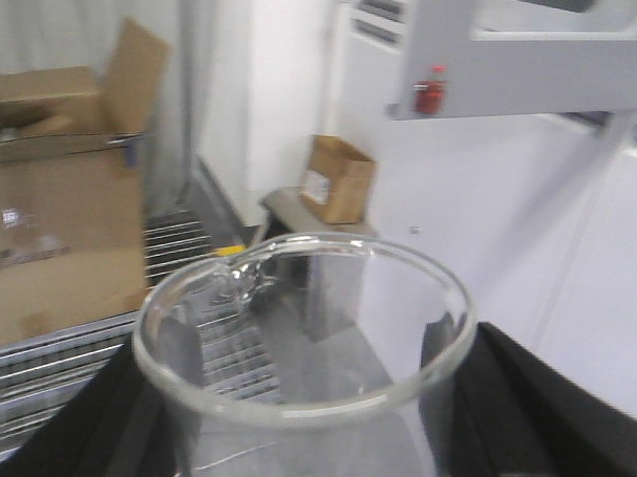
real distance point [342, 26] to point [176, 405] (m) = 1.579
range to point [71, 229] (m) = 1.143
depth at point [342, 26] (m) = 1.522
lens-to-point [176, 405] distance (m) = 0.089
camera depth of point [45, 251] (m) = 1.137
